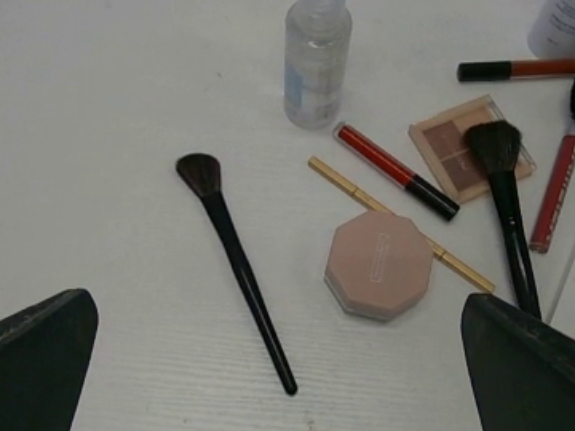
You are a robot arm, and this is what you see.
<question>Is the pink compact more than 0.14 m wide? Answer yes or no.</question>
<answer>No.</answer>
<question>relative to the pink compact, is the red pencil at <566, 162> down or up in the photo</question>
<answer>up</answer>
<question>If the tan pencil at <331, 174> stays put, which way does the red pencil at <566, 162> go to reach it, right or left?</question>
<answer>left</answer>
